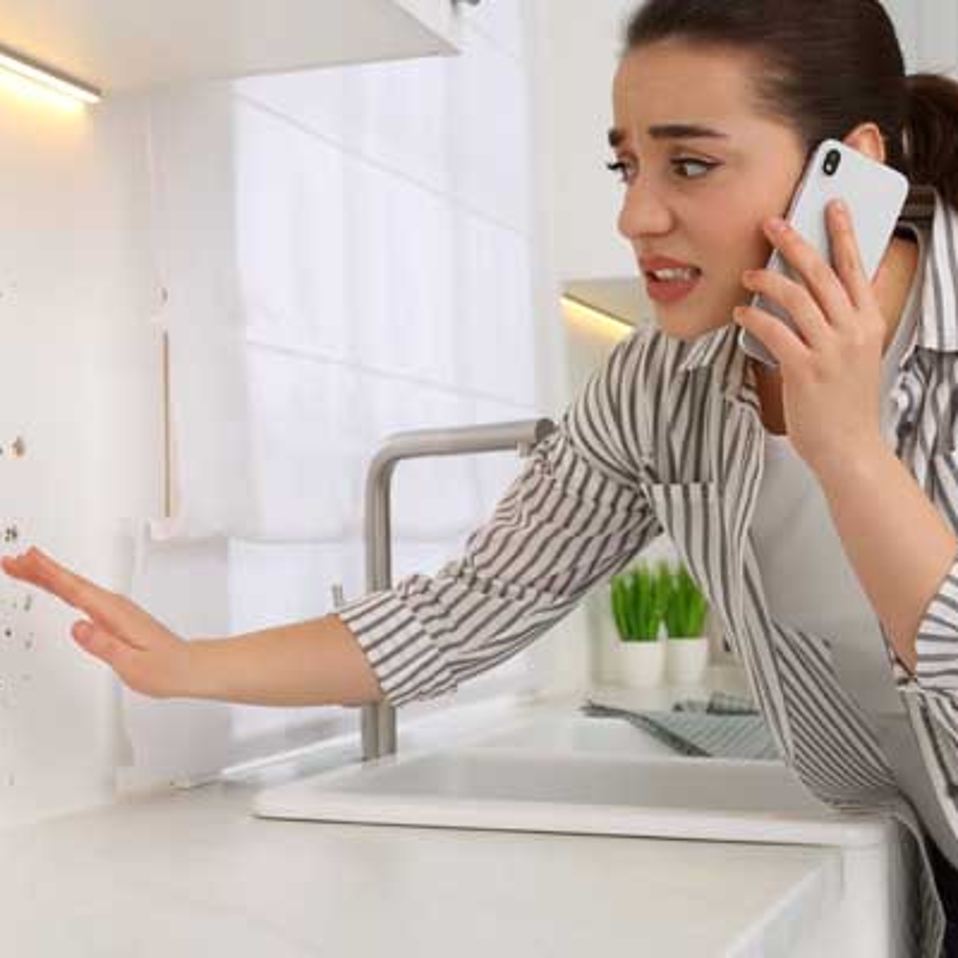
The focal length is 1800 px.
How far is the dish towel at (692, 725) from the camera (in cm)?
212.5
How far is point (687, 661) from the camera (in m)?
2.869
